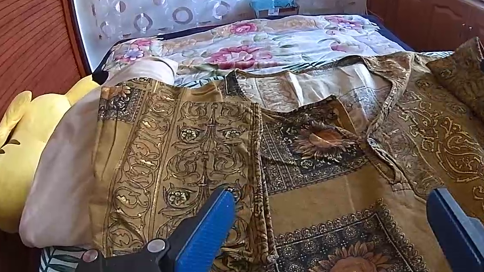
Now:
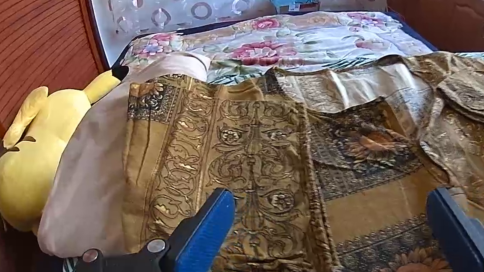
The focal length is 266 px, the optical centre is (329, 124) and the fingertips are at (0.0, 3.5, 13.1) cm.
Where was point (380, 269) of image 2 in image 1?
[319, 261]
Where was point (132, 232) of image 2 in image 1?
[97, 221]
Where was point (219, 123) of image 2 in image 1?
[179, 122]
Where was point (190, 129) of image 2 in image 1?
[152, 128]
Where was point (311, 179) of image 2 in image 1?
[258, 174]
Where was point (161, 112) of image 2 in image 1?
[127, 113]
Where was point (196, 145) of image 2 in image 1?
[157, 143]
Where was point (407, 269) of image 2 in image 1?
[347, 263]
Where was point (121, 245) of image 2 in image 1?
[88, 233]
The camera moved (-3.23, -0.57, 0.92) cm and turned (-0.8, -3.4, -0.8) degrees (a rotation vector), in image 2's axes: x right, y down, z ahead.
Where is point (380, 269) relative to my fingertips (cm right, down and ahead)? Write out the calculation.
Same point in image 1: (319, 261)
Lens distortion: too large to triangulate
Depth by eye ≈ 15.3 cm
Right of the camera ≈ 3.3 cm
Down from the camera ≈ 9.5 cm
From the fingertips = (right, down, depth) - fingertips = (3.3, 9.5, 15.3) - (0.0, 3.5, 13.1) = (3.3, 6.0, 2.2) cm
Would closing now pinch that exact spot? no
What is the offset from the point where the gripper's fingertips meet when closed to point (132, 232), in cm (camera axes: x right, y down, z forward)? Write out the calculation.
Same point in image 1: (97, 221)
Lens distortion: too large to triangulate
Depth by eye ≈ 13.1 cm
Right of the camera ≈ -13.3 cm
Down from the camera ≈ 7.3 cm
From the fingertips = (right, down, depth) - fingertips = (-13.3, 7.3, 13.1) - (0.0, 3.5, 13.1) = (-13.3, 3.8, 0.0) cm
Would closing now pinch that exact spot? no
